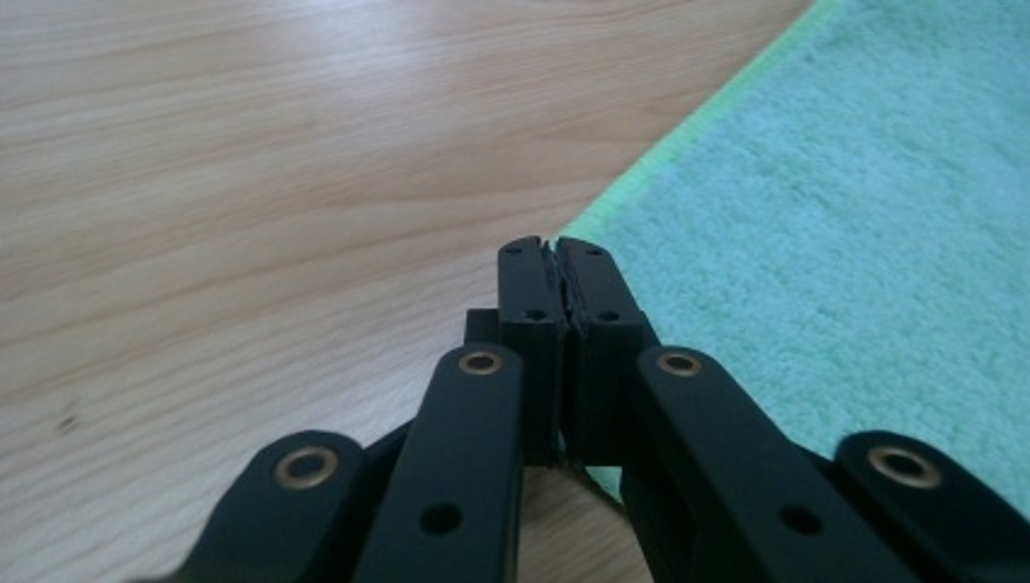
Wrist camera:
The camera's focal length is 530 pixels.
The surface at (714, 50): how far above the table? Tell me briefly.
Its height is 0 mm.

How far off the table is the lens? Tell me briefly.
The camera is at 103 mm.

